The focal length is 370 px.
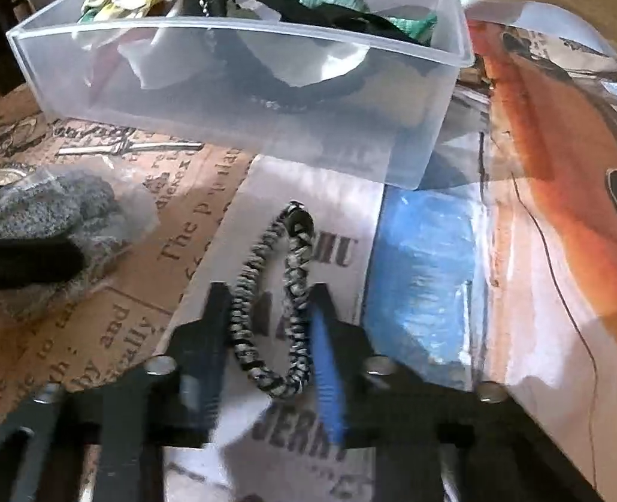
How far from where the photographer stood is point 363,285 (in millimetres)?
138

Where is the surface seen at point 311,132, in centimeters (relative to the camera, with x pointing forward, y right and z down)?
(15.9, 0.2, -5.2)

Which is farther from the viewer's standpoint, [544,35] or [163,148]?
[544,35]

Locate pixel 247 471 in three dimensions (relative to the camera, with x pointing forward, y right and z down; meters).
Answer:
(0.096, -0.016, 0.067)

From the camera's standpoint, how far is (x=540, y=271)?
0.444 feet

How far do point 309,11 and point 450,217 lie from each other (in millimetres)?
119

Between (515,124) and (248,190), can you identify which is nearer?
(248,190)

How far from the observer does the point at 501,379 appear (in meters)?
0.109

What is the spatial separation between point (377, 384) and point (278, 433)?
4.4cm

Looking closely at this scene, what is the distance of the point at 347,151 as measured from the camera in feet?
0.530

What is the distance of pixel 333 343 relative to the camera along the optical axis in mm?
93

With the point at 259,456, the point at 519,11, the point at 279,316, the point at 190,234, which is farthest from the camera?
the point at 519,11

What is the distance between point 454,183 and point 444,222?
2.9cm

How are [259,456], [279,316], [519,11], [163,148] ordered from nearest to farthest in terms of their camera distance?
1. [259,456]
2. [279,316]
3. [163,148]
4. [519,11]

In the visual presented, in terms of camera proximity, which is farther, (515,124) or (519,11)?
(519,11)

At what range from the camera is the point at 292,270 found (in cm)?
13.6

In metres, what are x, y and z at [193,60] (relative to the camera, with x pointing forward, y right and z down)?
(0.140, -0.049, -0.082)

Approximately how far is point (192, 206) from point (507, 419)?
145 millimetres

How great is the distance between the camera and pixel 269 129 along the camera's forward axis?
0.165 meters

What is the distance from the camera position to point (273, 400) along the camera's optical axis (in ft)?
0.364

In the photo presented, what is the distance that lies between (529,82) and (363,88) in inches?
7.91

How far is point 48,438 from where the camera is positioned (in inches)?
1.97
